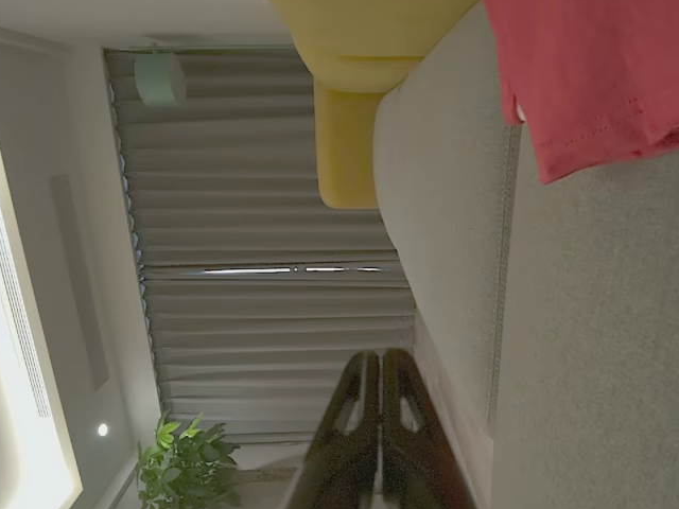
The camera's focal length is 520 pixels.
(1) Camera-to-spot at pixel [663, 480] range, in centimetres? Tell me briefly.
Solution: Approximately 17 cm.
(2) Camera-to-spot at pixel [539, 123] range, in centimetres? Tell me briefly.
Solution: Approximately 22 cm.
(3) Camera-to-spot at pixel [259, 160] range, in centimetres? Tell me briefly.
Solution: Approximately 374 cm.
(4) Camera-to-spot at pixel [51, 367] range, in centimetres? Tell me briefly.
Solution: Approximately 322 cm.
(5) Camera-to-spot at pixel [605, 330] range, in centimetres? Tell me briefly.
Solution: Approximately 22 cm.
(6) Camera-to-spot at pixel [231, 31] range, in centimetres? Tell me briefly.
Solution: Approximately 300 cm.
